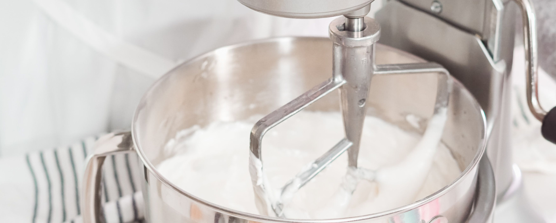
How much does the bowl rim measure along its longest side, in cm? 18.8
